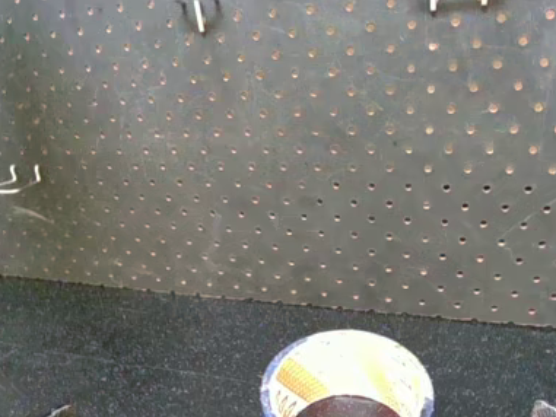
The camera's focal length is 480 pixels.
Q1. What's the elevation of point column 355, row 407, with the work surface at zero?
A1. 0 mm

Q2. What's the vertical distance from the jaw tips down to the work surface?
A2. 158 mm

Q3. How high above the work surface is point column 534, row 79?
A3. 171 mm

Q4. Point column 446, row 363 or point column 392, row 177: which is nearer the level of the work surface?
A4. point column 446, row 363

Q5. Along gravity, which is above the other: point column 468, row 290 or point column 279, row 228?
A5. point column 279, row 228

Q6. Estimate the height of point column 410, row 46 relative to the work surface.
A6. 194 mm

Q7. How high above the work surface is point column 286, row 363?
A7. 44 mm

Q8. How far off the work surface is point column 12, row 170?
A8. 112 mm

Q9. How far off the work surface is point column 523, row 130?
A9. 141 mm

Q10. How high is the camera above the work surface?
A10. 235 mm

